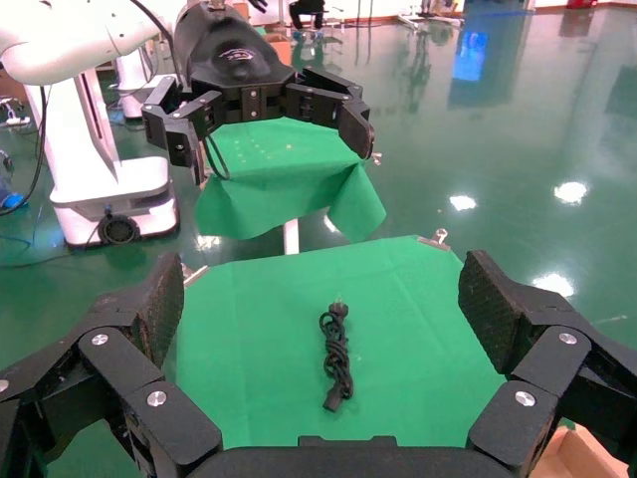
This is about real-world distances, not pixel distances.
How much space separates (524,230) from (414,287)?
1.083 m

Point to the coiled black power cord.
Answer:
(334,356)

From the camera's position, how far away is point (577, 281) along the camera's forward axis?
1446 millimetres

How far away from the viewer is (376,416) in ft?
1.898

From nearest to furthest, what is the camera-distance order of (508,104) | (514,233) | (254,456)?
(254,456) → (514,233) → (508,104)

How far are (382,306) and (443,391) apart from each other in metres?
0.176

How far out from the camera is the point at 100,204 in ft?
5.268

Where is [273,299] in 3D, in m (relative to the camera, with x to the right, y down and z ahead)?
(-0.079, 0.104, 0.749)

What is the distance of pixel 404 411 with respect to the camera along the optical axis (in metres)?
0.585

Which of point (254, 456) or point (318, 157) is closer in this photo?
point (254, 456)

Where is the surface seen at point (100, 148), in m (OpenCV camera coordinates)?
(-0.801, -0.330, 1.548)

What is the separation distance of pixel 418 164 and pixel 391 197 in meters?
0.340

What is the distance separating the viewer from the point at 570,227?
168.7 centimetres

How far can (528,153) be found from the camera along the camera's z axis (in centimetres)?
219.9

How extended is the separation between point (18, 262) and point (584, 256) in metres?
2.081

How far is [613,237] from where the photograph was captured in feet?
5.384

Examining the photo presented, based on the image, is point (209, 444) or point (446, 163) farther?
point (446, 163)

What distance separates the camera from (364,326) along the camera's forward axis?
703 mm
